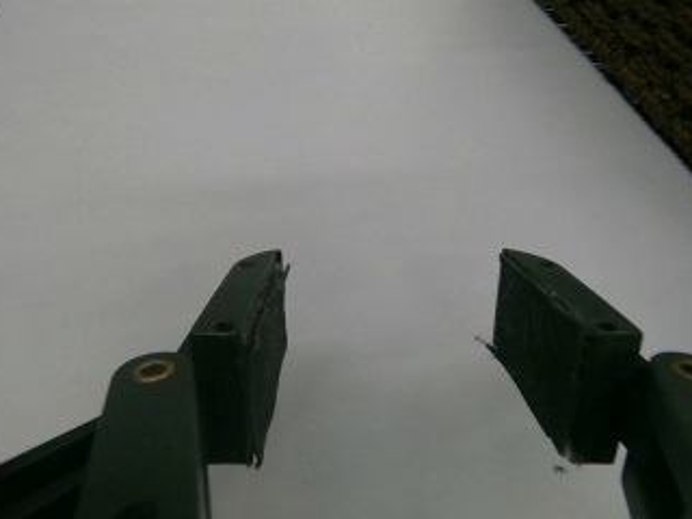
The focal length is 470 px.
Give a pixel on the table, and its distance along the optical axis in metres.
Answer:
[208,130], 0.180 metres

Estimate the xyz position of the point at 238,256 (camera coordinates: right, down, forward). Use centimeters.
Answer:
(-3.4, -0.1, 14.8)

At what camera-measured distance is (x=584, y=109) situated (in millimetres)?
207

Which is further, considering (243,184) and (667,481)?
(243,184)

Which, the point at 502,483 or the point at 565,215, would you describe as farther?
the point at 565,215

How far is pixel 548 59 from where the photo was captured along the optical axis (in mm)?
227

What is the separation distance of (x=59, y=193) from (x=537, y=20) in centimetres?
24.1

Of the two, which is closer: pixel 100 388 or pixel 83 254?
pixel 100 388

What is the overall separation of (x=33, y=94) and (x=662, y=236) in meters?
0.24

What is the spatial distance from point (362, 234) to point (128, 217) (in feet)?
0.25

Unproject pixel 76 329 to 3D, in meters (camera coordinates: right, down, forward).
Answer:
(-0.076, 0.020, 0.130)

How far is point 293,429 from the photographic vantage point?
0.12m

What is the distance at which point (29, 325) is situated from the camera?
13.0 centimetres

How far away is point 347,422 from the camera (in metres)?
0.12

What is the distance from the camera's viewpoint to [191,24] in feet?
0.72

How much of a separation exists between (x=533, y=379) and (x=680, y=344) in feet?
0.29

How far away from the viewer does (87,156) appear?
0.551 ft

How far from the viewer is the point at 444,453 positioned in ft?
0.39
